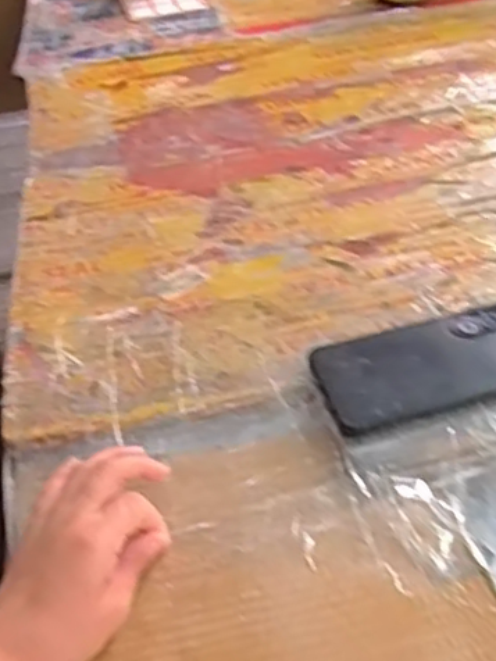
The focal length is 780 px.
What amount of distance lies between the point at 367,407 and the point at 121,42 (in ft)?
2.676

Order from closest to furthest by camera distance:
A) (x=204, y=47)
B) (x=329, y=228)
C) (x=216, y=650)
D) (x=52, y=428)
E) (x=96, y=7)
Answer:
(x=216, y=650), (x=52, y=428), (x=329, y=228), (x=204, y=47), (x=96, y=7)

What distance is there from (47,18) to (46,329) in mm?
779

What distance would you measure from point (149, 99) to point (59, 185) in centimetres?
21.4

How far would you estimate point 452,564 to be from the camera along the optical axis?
0.441 metres

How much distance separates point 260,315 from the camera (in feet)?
2.008

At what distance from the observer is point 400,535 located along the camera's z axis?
0.458 metres

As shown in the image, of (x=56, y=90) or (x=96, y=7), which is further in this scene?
(x=96, y=7)

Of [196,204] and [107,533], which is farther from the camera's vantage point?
[196,204]

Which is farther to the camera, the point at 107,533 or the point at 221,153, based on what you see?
the point at 221,153

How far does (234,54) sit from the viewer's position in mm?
1043

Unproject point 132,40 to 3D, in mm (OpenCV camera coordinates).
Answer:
(-167, -419, 1111)

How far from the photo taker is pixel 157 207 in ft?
2.445

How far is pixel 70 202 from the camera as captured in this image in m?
0.767

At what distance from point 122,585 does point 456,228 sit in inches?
16.65

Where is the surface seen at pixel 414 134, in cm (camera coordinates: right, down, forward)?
(17.5, -20.7, 81.7)

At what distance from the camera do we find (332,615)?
0.426 meters

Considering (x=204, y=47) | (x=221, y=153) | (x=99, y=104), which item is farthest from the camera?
(x=204, y=47)

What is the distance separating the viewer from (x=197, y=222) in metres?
0.718

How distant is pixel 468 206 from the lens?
2.327 feet

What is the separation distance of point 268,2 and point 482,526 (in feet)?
3.200

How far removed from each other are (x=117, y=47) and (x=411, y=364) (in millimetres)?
768

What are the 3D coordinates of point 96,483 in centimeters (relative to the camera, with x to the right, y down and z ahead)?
(-8.5, 8.6, 44.5)
